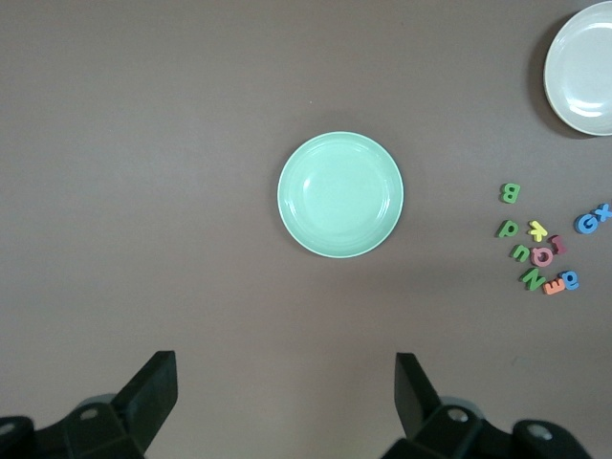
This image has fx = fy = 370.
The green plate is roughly 19.9 cm across.
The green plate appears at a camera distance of 60.8 cm.
